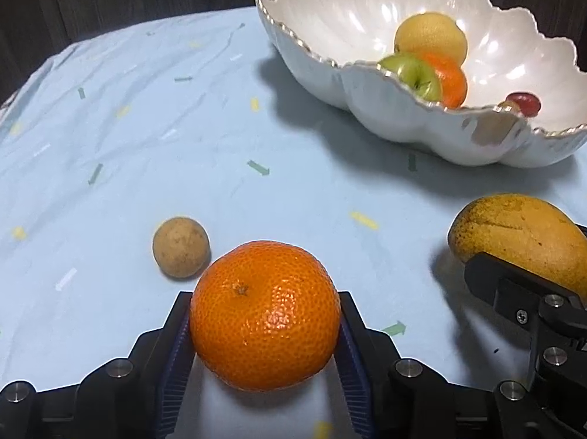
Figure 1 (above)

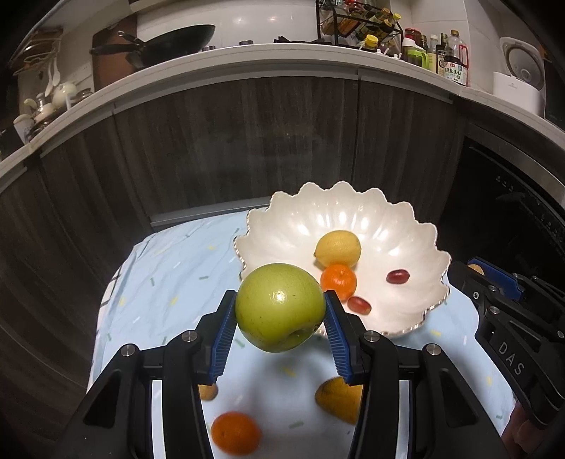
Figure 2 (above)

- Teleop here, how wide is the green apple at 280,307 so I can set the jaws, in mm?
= 43
